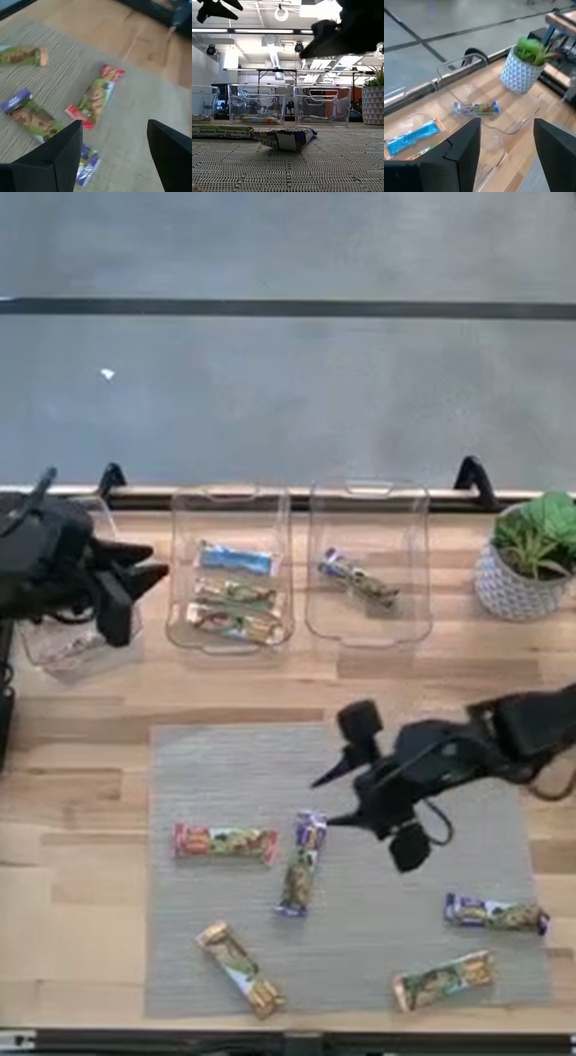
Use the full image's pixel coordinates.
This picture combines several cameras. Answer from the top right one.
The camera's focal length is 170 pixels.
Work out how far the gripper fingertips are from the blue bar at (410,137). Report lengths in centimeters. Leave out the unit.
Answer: 33.8
